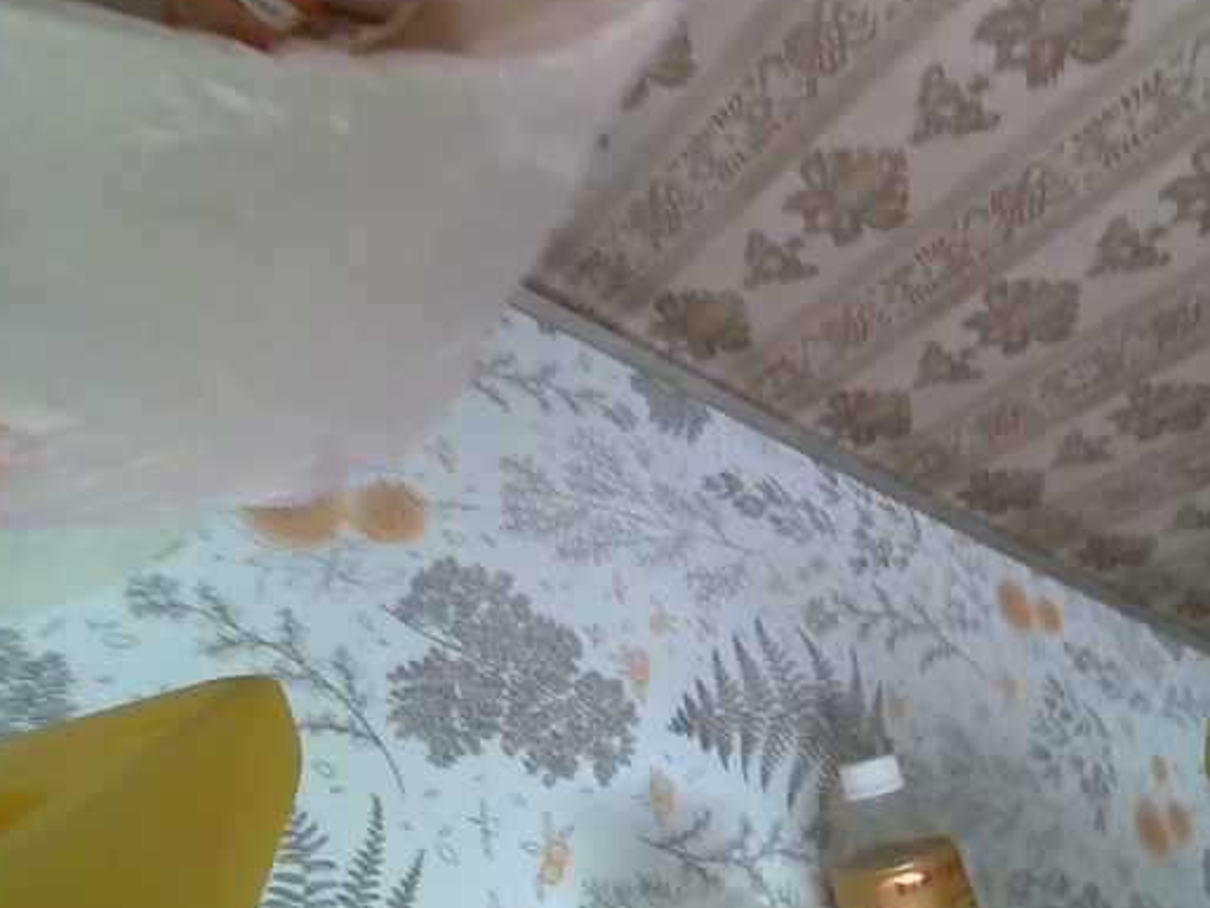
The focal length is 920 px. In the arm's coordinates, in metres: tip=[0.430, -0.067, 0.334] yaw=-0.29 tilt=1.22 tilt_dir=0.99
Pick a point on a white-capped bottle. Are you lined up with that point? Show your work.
White-capped bottle: pixel (895, 876)
Going straight down, the gripper lands: below the image
Error right in the image ≈ 0.274 m
Error up in the image ≈ 0.045 m
Image right, in the arm's axes = (cos(yaw), sin(yaw)) = (cos(-0.29), sin(-0.29)) = (0.958, -0.286)
Image up, in the arm's axes = (-sin(yaw), cos(yaw)) = (0.286, 0.958)
Move = error right × image right + error up × image up = 0.274 × (0.958, -0.286) + 0.045 × (0.286, 0.958) = (0.275, -0.035) m
Goal = tip + move = (0.430, -0.067) + (0.275, -0.035) = (0.705, -0.102) m
Distance to move = √(0.275² + (-0.035)²) = 0.277 m
Lined up (within 0.02 m)? 0.277 ≥ 0.02, so no
